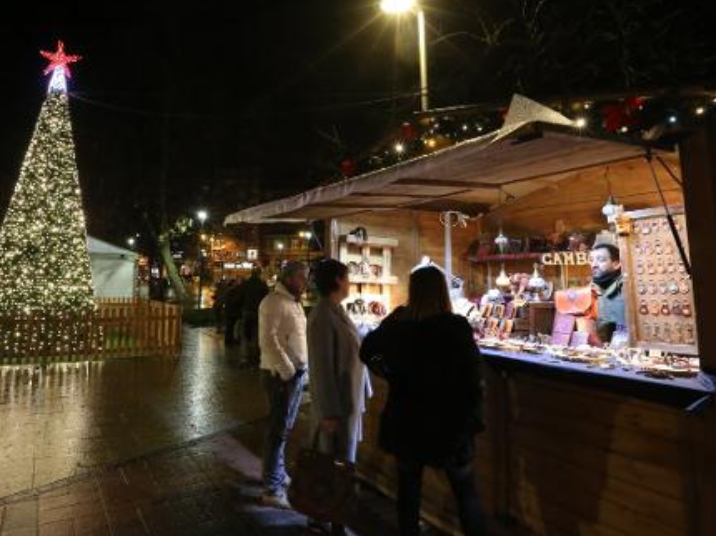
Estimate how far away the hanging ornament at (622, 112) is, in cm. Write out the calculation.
Edges: (601, 108), (643, 108)
True size ≈ 27.9 cm
Size in the image = 643 - 601 = 42 px
Focal length ≈ 470 px
Distance from the camera = focal length × true size / size in the image = 470 × 27.9 / 42 = 312.2 cm
